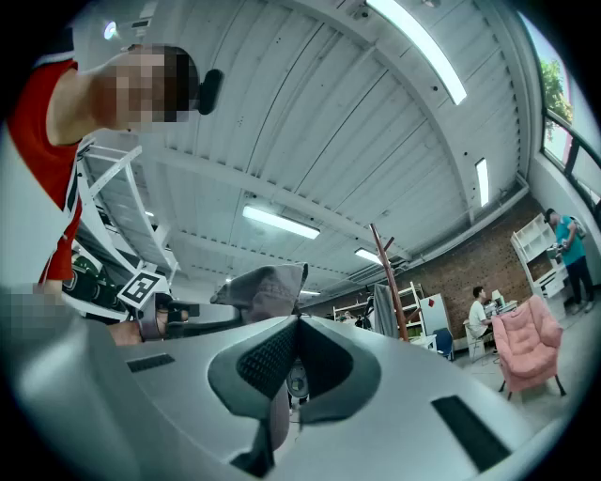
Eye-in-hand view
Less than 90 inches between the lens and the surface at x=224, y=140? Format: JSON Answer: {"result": true}
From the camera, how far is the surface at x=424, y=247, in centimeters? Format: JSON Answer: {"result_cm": 325.5}
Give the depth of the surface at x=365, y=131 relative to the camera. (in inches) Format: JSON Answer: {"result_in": 51.1}
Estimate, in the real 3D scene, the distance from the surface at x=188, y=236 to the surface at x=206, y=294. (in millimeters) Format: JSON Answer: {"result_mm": 2164}
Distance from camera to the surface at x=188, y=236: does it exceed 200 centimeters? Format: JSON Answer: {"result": true}
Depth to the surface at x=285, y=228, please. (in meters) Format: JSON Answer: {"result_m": 2.107}
